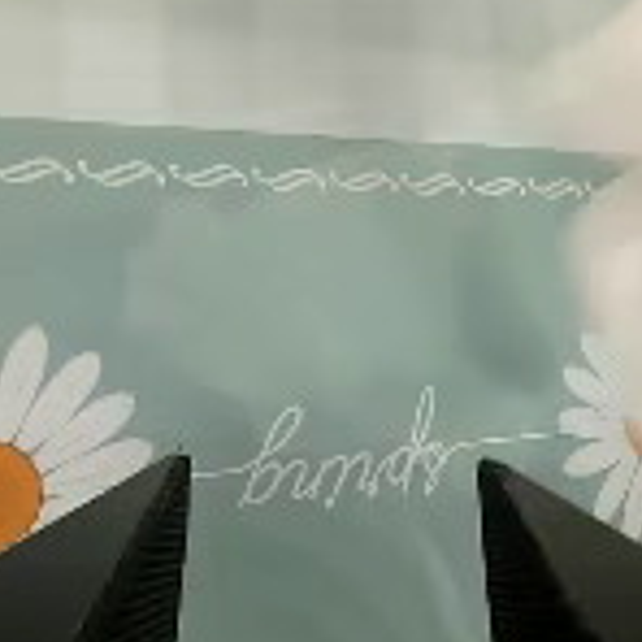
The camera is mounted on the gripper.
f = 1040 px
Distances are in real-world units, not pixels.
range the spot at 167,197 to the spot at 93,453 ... 9.9 cm.
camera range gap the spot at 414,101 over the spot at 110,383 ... 7.2 cm.
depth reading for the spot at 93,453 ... 37.1 cm.
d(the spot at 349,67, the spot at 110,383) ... 16.6 cm.
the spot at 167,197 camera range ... 39.4 cm.
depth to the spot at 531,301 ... 47.1 cm.
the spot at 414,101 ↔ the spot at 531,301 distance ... 10.4 cm.
